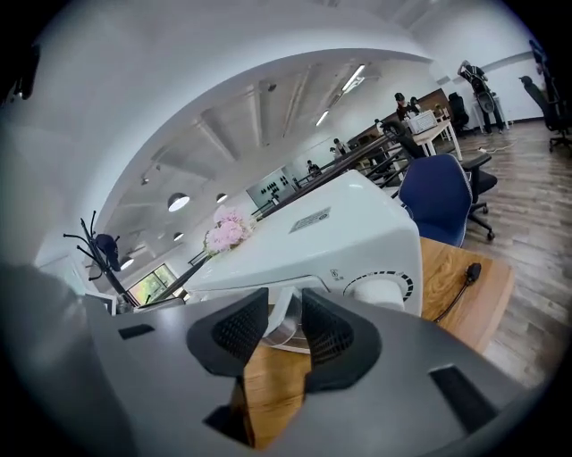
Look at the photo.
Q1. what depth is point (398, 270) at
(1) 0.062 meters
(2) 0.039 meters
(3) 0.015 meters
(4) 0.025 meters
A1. (1) 0.062 meters

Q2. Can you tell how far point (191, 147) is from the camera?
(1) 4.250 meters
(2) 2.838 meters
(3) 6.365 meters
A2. (2) 2.838 meters

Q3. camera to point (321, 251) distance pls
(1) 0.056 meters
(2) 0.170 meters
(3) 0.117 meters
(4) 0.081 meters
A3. (4) 0.081 meters

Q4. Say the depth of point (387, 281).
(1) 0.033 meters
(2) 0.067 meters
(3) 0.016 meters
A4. (2) 0.067 meters

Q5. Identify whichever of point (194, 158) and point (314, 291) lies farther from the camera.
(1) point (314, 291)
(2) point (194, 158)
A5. (2) point (194, 158)

